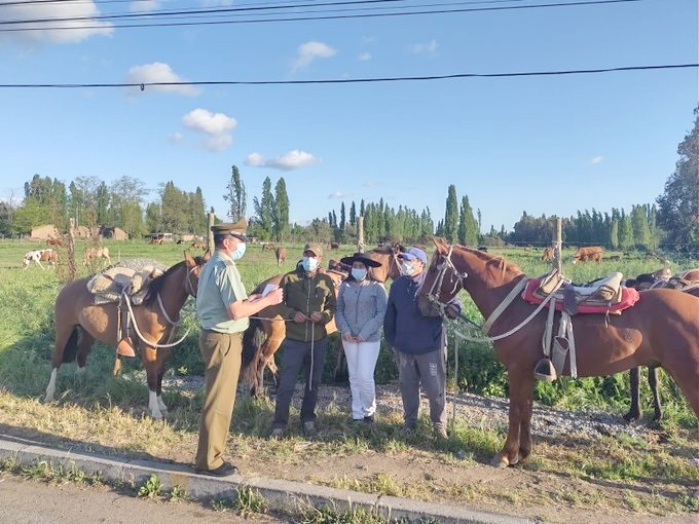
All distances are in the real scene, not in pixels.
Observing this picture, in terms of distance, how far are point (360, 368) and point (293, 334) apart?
79 cm

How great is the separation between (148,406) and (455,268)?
3.92 m

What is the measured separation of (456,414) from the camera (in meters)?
5.81

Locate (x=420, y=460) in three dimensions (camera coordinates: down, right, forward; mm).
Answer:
(1751, 629, 4629)

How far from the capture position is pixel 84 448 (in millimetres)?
4789

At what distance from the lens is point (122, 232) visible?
5494 cm

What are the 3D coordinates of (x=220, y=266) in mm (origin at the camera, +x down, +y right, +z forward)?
(36, -997, 4062)

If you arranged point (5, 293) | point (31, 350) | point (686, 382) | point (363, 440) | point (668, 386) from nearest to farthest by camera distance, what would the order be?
point (686, 382) < point (363, 440) < point (668, 386) < point (31, 350) < point (5, 293)

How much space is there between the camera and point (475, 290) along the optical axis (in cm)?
488

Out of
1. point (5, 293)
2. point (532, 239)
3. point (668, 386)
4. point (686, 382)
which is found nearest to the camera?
point (686, 382)

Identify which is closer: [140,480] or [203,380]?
[140,480]

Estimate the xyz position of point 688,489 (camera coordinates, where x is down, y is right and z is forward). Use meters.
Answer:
(1.80, 2.67, 4.15)

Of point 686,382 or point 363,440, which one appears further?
point 363,440

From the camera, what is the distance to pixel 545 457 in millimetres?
4805

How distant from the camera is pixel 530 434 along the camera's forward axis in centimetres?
520

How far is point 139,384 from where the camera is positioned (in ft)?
21.9

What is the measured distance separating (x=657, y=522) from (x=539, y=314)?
171cm

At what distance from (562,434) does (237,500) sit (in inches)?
134

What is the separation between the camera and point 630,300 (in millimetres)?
4387

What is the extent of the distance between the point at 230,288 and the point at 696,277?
544cm

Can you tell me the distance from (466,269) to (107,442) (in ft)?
12.4

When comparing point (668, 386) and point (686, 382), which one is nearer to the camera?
point (686, 382)

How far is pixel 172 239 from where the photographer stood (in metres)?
43.6
